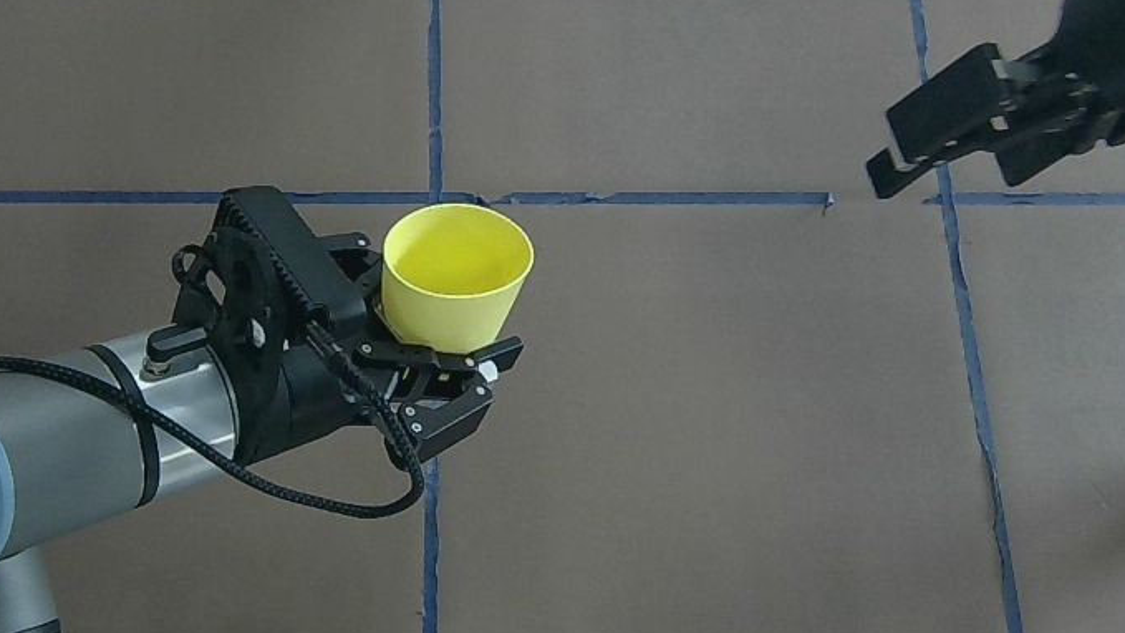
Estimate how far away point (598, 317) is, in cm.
86.3
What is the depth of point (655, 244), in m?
0.889
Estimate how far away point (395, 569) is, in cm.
79.5
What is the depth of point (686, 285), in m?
0.871
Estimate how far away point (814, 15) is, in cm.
96.6
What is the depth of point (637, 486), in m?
0.820
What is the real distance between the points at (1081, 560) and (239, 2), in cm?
76.7
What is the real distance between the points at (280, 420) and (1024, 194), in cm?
65.1
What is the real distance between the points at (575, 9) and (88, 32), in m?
0.400
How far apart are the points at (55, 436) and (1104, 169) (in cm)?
81.7
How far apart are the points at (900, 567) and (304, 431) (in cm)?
46.4
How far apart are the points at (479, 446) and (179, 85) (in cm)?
38.4
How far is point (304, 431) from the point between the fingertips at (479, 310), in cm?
14.6
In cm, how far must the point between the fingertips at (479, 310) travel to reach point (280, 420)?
16.1
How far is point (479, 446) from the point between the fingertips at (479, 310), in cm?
19.8
